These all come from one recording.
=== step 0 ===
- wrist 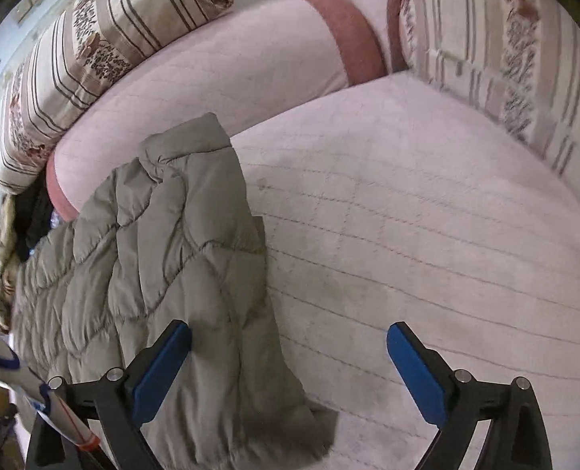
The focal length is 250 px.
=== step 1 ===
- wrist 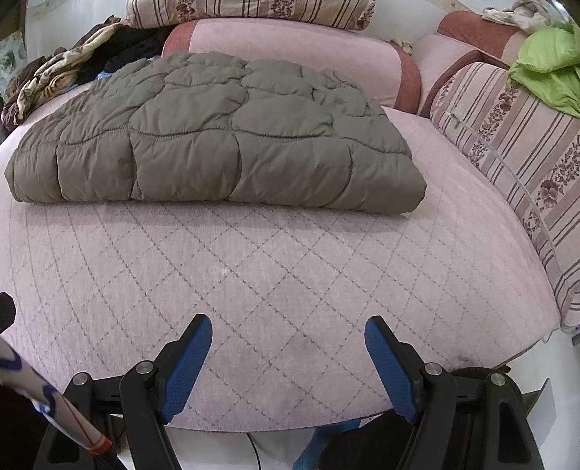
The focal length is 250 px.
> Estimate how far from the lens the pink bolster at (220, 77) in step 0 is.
approximately 0.333 metres
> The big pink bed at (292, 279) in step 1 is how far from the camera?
approximately 0.202 metres
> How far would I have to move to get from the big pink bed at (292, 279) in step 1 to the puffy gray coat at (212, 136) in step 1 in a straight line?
approximately 0.138 metres
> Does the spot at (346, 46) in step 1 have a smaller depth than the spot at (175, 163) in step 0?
no
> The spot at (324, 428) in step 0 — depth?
approximately 0.134 metres
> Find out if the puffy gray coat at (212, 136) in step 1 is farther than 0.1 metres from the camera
yes
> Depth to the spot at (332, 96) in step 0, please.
approximately 0.369 metres
